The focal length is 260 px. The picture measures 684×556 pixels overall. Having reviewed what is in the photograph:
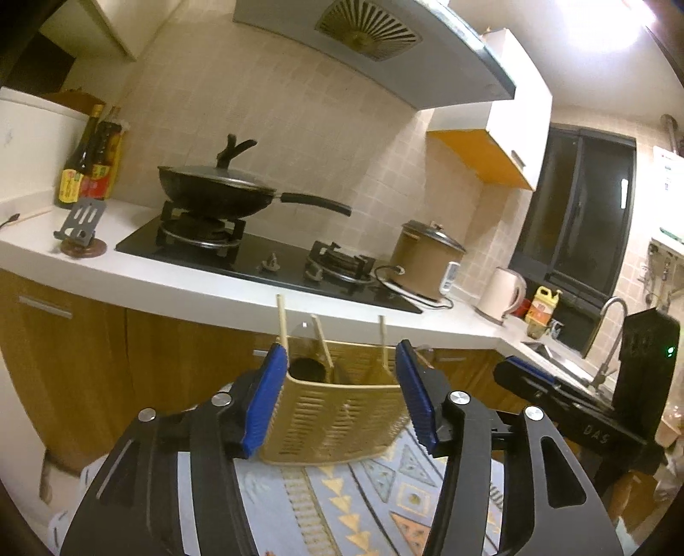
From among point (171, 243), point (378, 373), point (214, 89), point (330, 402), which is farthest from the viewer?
point (214, 89)

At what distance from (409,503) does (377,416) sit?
142 millimetres

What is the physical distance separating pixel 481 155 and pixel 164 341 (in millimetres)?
1326

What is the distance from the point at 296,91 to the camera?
759 millimetres

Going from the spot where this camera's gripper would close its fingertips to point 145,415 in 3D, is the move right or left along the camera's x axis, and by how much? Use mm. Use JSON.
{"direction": "left", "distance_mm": 68}

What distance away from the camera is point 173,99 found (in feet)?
1.922

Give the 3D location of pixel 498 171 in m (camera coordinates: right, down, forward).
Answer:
(0.785, -0.559, 1.064)

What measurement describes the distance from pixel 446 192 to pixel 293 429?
4.262 ft

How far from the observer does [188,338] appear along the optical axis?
366 millimetres

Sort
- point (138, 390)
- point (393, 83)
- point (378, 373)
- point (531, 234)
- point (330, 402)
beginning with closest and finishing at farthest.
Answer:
point (330, 402), point (378, 373), point (138, 390), point (393, 83), point (531, 234)

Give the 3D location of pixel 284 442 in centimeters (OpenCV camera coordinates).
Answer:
(-6.1, 17.0, 23.9)

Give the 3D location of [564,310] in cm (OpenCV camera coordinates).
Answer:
(123.5, 14.9, 106.1)

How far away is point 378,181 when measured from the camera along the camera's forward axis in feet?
3.419

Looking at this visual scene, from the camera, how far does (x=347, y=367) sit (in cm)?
30.6

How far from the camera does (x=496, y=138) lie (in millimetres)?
784

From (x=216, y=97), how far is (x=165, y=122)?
0.630 ft

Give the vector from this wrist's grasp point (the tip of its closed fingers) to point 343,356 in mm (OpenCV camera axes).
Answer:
(3, 50, 168)

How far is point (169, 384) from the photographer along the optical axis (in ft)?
1.238

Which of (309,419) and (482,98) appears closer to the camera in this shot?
(309,419)

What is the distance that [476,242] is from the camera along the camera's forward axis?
1321 mm

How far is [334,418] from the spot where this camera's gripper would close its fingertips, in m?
0.145

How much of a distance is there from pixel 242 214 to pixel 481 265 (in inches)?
47.81

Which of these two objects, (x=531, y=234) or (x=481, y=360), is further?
(x=531, y=234)

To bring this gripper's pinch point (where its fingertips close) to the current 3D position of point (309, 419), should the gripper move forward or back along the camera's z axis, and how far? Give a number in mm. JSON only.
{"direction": "forward", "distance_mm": 99}

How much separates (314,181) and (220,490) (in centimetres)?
99.1

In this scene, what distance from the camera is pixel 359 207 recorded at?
105.3 centimetres
